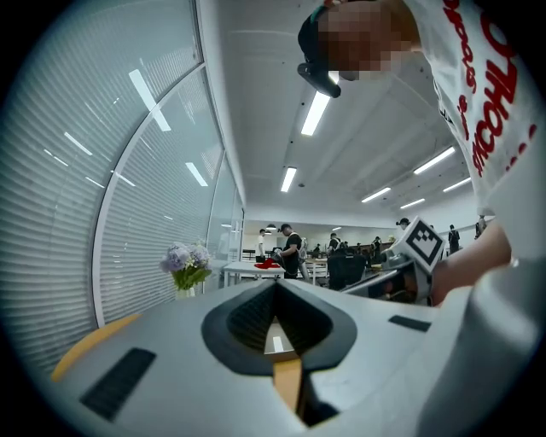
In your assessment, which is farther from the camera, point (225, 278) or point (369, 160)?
point (369, 160)

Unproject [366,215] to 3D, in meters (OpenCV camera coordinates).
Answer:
(3.781, -0.053, 4.530)

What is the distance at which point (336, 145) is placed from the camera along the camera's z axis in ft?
8.874

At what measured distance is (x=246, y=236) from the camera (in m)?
4.688

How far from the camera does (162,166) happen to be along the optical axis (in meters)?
0.552

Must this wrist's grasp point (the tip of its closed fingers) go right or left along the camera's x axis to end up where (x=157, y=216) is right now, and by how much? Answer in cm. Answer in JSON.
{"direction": "left", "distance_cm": 62.4}

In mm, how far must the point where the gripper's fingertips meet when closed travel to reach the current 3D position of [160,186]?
795

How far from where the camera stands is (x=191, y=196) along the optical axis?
0.910m

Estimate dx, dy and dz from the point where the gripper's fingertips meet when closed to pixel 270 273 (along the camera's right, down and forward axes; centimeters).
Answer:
(-4.5, 78.5, 169.8)

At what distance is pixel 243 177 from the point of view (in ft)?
11.604

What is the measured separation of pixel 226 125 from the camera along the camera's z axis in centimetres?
142.8

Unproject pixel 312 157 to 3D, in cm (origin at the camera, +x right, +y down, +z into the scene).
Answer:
(107.0, -158.6, 317.9)

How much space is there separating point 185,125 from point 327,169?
3740 mm

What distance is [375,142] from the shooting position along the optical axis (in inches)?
93.78

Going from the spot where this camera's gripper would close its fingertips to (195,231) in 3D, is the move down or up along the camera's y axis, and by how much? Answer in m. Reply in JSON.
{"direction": "down", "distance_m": 0.075}

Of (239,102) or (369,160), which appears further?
(369,160)

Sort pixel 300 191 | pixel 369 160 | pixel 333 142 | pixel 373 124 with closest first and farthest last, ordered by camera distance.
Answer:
pixel 373 124 < pixel 333 142 < pixel 369 160 < pixel 300 191

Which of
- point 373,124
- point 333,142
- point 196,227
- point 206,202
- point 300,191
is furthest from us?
point 300,191

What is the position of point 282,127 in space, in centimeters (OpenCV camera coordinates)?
(21.7, -188.4, 239.7)

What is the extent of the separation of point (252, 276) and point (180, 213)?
12.070ft

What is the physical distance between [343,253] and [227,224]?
1.754 metres

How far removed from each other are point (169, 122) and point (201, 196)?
26.95 inches

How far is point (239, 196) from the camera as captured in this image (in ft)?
9.843

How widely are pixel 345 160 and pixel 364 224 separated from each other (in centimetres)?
281.4

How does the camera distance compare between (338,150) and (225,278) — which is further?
(338,150)

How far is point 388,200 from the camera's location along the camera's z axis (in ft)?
14.543

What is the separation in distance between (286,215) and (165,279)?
3949 millimetres
